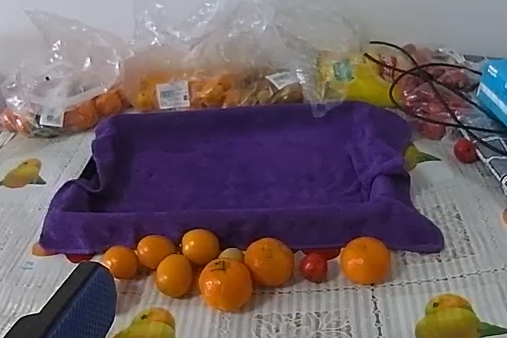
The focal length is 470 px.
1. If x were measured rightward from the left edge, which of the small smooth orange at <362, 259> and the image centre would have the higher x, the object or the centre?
The object.
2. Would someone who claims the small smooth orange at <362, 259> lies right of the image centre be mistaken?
No.
